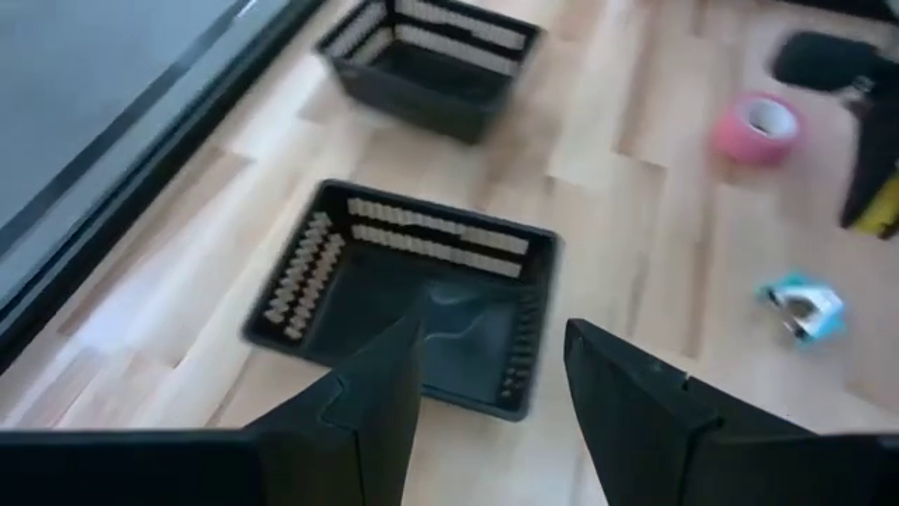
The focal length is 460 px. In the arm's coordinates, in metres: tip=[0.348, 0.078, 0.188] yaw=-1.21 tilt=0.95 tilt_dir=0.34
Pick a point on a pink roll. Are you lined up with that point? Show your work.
Pink roll: pixel (756, 132)
Where the gripper would land if lowered straight down: (465, 469)
Gap right in the image ≈ 0.231 m
Gap up in the image ≈ 0.235 m
Image right, in the arm's axes = (cos(yaw), sin(yaw)) = (cos(-1.21), sin(-1.21)) = (0.353, -0.936)
Image up, in the arm's axes = (-sin(yaw), cos(yaw)) = (0.936, 0.353)
Move = gap right * image right + gap up * image up = 0.231 * (0.353, -0.936) + 0.235 * (0.936, 0.353) = (0.302, -0.133) m
Target = tip + move = (0.348, 0.078) + (0.302, -0.133) = (0.650, -0.055) m
Length of the move = sqrt(0.302^2 + (-0.133)^2) = 0.330 m
Lined up (within 0.02 m)? 0.330 >= 0.02, so no
